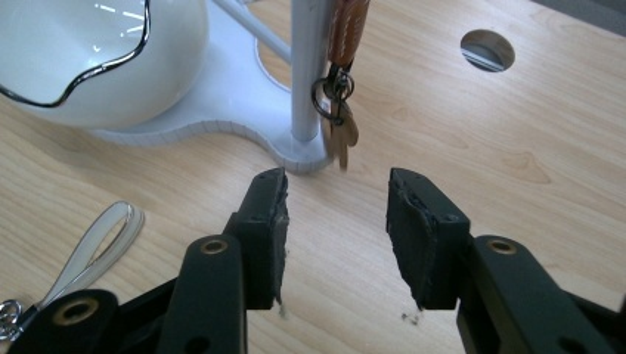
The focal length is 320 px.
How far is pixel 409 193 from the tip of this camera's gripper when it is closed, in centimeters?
3.1

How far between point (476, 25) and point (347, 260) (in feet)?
0.83

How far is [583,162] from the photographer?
0.25 meters

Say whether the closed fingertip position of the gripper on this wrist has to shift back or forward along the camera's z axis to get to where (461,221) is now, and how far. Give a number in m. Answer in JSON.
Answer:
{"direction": "back", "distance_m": 0.041}

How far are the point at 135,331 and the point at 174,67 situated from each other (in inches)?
6.21

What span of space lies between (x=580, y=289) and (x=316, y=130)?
0.21 meters

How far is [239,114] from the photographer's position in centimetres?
23.8

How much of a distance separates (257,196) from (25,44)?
234mm

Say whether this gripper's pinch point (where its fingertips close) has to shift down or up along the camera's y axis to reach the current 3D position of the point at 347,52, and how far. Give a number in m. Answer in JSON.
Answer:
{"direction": "up", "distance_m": 0.062}

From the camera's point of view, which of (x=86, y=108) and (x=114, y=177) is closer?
(x=86, y=108)

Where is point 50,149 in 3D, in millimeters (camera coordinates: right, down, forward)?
(-192, -20, 234)

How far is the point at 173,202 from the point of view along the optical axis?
224 mm

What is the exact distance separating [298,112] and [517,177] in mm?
176

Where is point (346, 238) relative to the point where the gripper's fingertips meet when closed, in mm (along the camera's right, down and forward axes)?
(14, 36, 109)

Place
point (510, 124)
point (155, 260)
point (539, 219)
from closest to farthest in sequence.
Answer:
point (155, 260) < point (539, 219) < point (510, 124)

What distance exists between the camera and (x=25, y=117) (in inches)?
9.57

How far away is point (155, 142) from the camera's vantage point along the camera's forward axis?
0.775 ft

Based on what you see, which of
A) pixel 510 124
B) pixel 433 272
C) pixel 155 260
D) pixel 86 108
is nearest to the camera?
pixel 433 272

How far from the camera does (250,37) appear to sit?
0.27 meters

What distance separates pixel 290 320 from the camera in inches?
7.90

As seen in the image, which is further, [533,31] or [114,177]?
[533,31]

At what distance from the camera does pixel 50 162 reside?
23.1 cm

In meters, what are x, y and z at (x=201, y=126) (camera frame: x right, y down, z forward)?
(-0.082, -0.037, 0.237)

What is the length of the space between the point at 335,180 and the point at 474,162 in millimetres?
110

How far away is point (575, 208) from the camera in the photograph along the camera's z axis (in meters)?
0.24

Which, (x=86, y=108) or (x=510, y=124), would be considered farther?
(x=510, y=124)

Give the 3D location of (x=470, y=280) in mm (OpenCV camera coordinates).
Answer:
(35, 23, 71)
